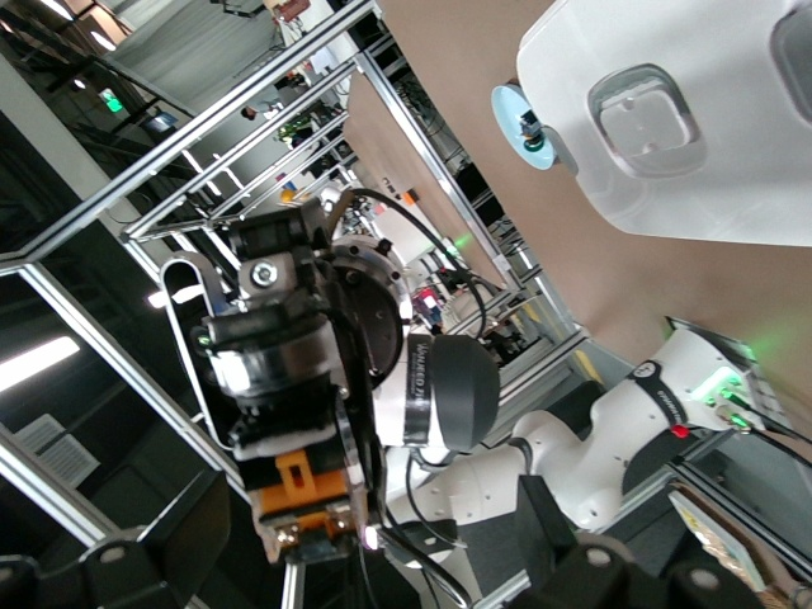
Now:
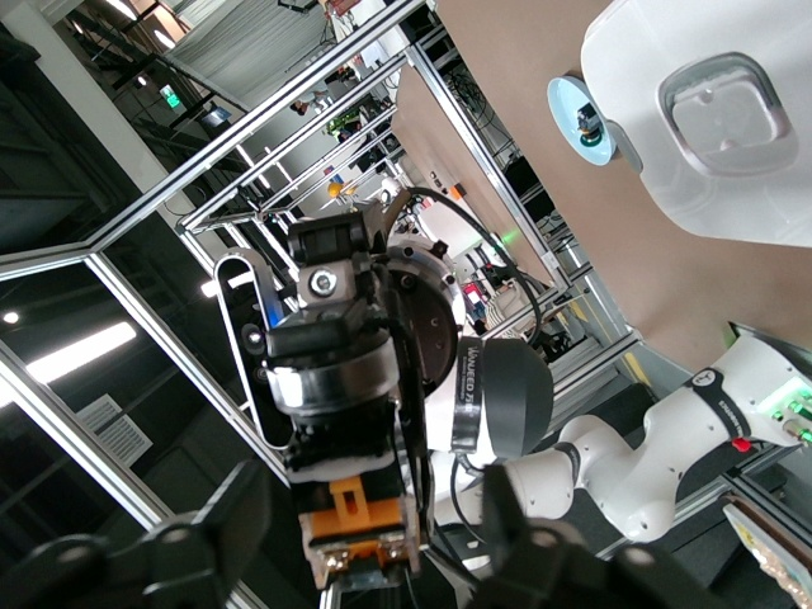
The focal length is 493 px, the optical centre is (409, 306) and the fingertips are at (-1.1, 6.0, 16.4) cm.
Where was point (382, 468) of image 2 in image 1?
[325, 440]
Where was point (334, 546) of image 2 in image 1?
[283, 520]
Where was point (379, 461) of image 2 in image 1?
[322, 434]
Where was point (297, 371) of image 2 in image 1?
[239, 354]
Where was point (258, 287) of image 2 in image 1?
[205, 290]
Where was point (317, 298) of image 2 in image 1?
[259, 289]
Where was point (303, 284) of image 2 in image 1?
[245, 277]
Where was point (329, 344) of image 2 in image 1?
[269, 328]
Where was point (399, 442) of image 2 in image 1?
[339, 413]
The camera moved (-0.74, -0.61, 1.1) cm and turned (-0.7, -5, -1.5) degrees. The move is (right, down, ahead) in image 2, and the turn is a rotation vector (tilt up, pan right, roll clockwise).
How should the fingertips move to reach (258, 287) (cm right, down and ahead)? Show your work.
Match in image 1: (205, 290)
Lens distortion: small
Corrected for the turn = (205, 290) rotated by (0.7, 5, 1.5) degrees = (254, 280)
Disparity in y = 280 - 287 = -7 px, too small to triangulate
Depth by eye ≈ 26.0 cm
Right of the camera = (x - centre x) * depth / focal length = (258 - 409) * 26.0 / 493 = -8.0 cm
Down from the camera = (y - centre y) * depth / focal length = (287 - 306) * 26.0 / 493 = -1.0 cm
From the fingertips = (right, down, depth) - fingertips = (-8.0, -1.0, 26.0) - (-1.1, 6.0, 16.4) = (-6.9, -7.0, 9.6) cm
Would the fingertips close on that exact spot? no
